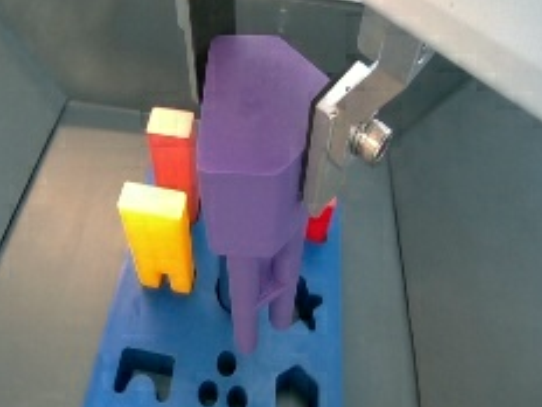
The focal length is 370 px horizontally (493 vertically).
Check the length of the yellow block near x=155, y=221. Measure in cm. Round it.

9

Give the depth of the blue board near x=265, y=396 relative to the camera. Measure in cm. Round it.

33

Can you tell how far the yellow block near x=155, y=221 is from the camera, in cm? Round it.

30

